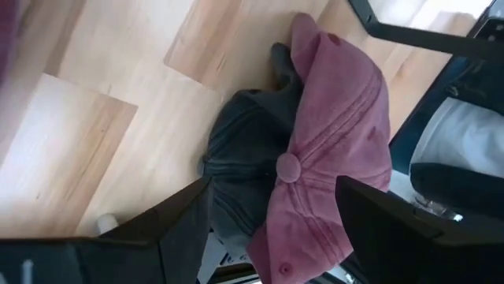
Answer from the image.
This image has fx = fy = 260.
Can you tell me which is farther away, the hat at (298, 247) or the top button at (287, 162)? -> The hat lies farther out.
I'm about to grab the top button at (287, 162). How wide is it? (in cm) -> About 1.4 centimeters.
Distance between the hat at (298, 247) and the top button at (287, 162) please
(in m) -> That's roughly 0.063 meters.
